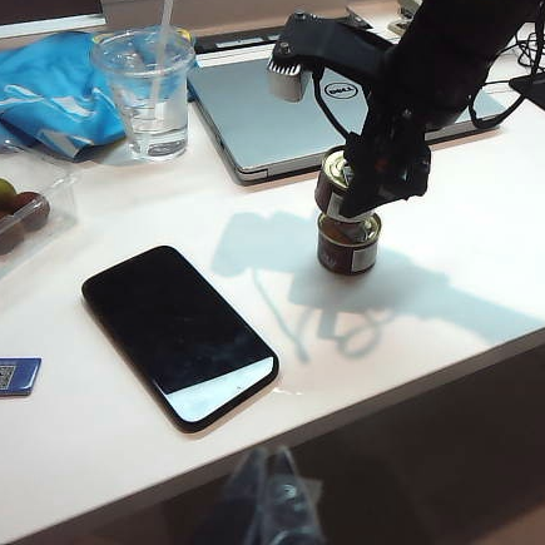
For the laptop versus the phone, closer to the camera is the phone.
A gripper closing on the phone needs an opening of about 8.3 centimeters.
